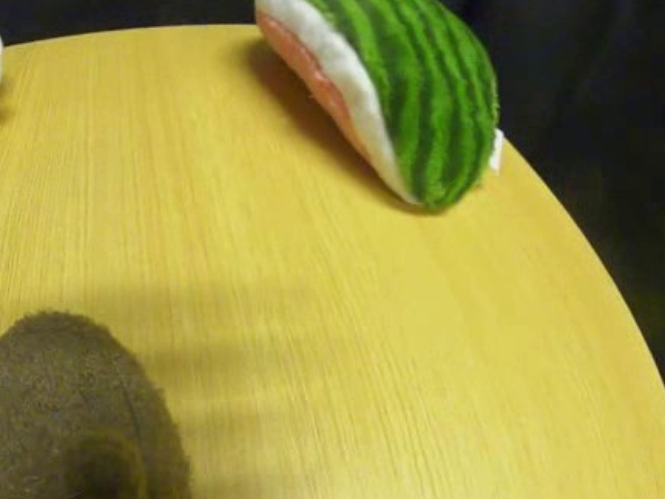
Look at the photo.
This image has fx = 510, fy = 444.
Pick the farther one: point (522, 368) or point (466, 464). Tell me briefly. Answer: Probably point (522, 368).
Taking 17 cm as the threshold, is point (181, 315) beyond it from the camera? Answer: yes
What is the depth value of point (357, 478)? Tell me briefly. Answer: Estimated at 20.4 cm.
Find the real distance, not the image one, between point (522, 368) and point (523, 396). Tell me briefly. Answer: Roughly 1.9 cm.
